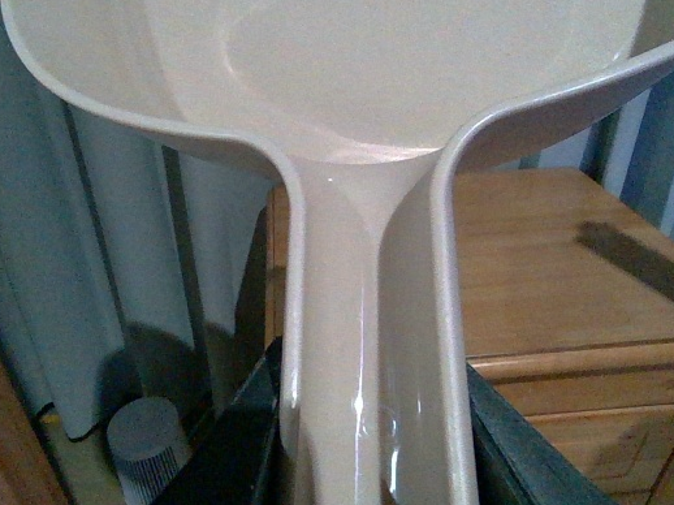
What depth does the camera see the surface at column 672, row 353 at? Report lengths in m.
The camera is 0.502 m from the surface at column 672, row 353.
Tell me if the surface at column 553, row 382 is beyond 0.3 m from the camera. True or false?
true
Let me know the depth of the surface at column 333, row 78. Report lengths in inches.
It's 7.0 in away.
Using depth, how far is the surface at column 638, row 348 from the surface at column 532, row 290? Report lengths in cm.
11.0 cm
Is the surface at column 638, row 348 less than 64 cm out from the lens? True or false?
true
